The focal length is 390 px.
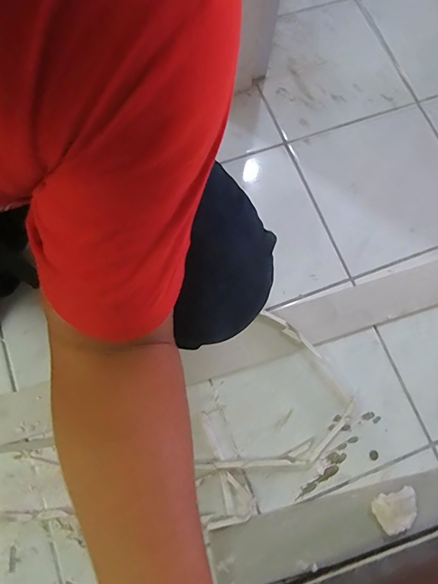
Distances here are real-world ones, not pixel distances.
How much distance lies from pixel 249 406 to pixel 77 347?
0.41 m

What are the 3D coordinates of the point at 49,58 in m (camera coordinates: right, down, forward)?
(-0.063, -0.086, 0.146)

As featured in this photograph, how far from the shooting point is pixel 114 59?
0.472 ft

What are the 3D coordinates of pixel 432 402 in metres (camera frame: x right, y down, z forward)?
(0.356, 0.183, 0.656)

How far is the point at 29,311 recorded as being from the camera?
0.67 meters

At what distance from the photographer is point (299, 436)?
0.62 metres

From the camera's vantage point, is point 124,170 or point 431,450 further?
point 431,450

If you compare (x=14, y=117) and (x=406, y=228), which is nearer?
(x=14, y=117)

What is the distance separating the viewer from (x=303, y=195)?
2.451 ft

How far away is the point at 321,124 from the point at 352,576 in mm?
761

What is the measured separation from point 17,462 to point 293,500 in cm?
42.7

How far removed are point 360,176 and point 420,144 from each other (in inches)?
5.97

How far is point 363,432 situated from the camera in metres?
0.63

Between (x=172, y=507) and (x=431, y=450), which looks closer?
(x=172, y=507)

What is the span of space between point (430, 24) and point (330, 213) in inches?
21.10

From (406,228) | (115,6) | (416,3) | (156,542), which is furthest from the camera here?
(416,3)

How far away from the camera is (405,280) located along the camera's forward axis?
0.70m

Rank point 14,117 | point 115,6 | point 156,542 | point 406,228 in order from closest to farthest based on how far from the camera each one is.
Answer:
point 115,6 < point 14,117 < point 156,542 < point 406,228

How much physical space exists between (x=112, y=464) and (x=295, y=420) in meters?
0.44

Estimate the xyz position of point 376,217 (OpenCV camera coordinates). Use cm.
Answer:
(29.8, -14.0, 74.7)

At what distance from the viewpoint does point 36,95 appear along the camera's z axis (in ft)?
0.51

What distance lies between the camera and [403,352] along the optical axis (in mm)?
672

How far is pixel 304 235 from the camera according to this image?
0.73 meters
